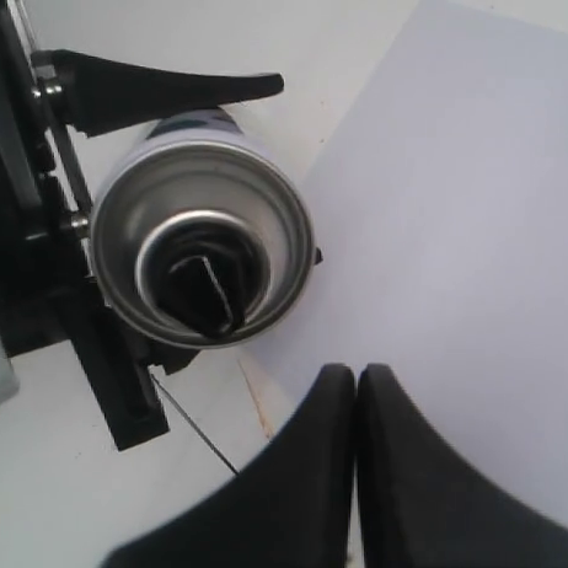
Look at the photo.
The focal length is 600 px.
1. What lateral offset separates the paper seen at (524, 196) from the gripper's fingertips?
right by 75 mm
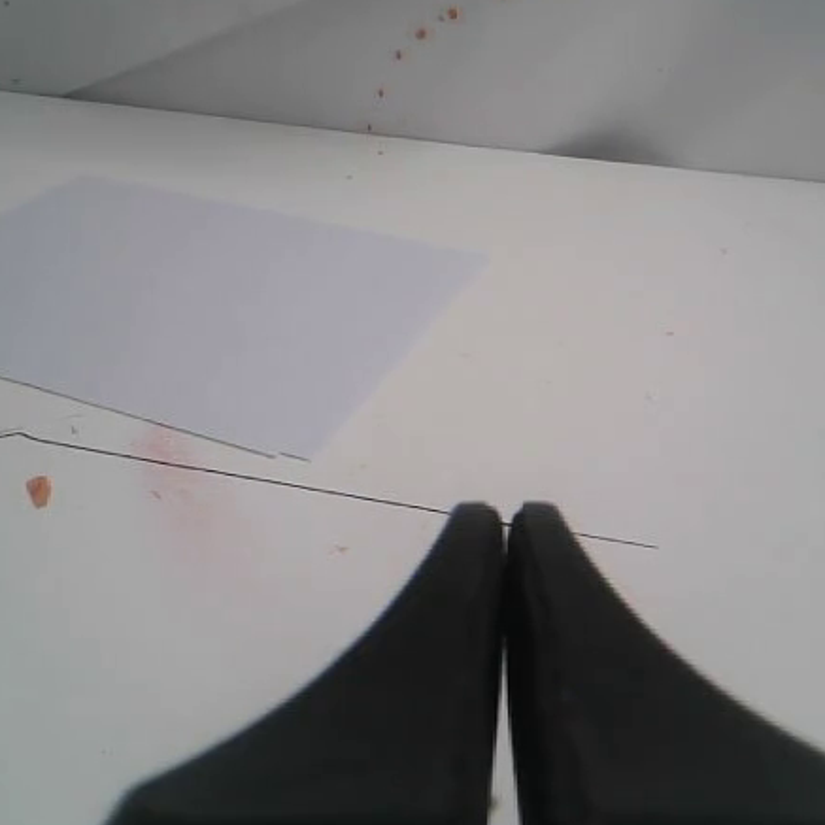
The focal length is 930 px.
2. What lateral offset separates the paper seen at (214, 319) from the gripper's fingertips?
left by 145 mm
